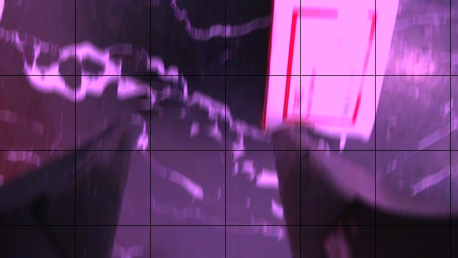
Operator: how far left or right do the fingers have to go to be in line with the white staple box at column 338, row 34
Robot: Right: 4.6 centimeters.
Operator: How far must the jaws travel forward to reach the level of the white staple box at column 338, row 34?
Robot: 0.9 centimeters.
